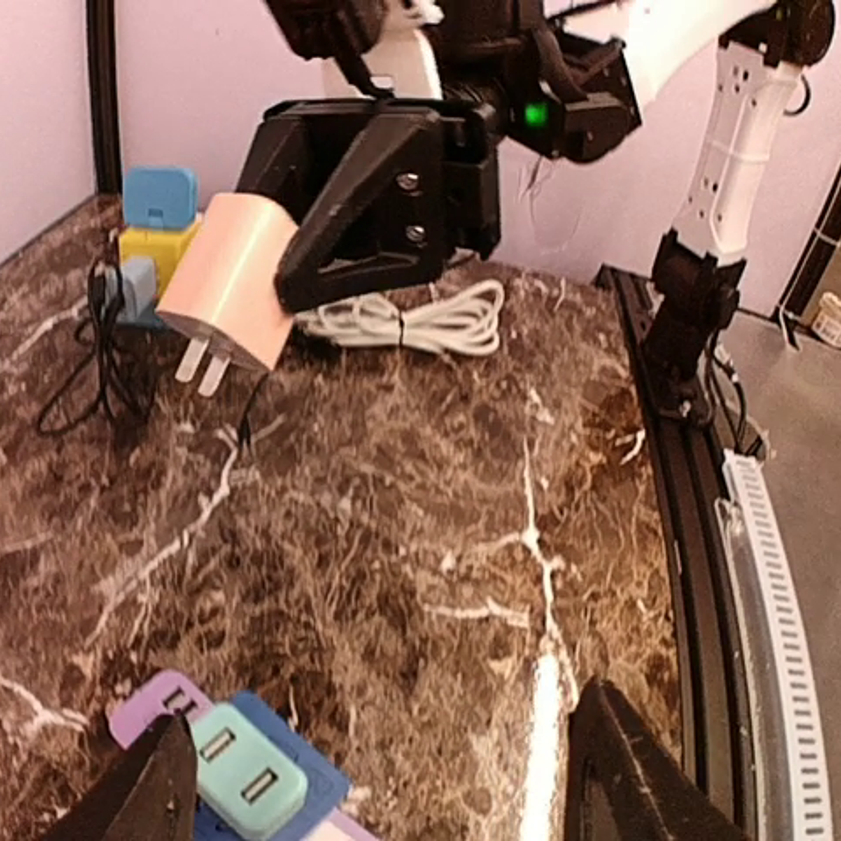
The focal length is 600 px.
With y measured downward from the top of the image, whose center has the lower y number, the pink plug at (226, 281) or the teal plug at (237, 768)?
1) the pink plug
2) the teal plug
1)
After a quarter turn to the right, which edge would the teal plug at (237, 768) be closer to, the top or bottom?
1) bottom
2) top
2)
